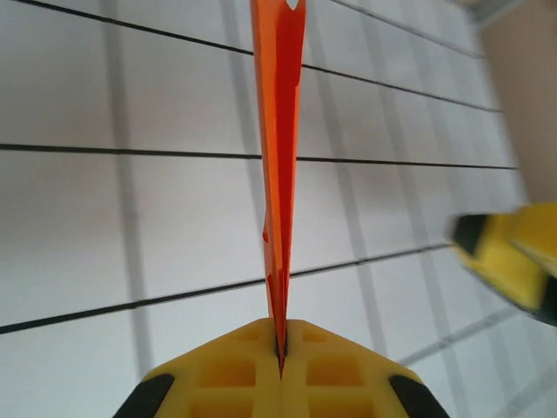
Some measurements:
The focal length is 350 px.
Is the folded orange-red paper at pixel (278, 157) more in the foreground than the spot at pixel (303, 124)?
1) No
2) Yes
2)
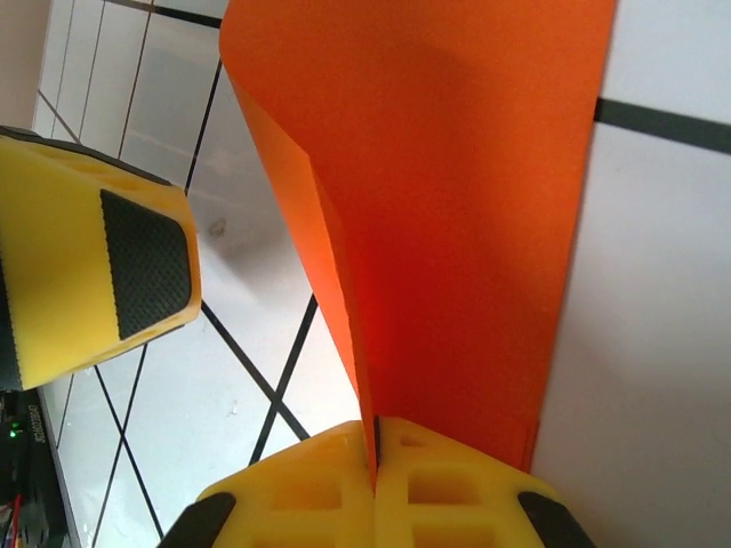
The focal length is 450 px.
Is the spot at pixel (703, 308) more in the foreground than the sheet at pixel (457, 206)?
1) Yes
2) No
1)
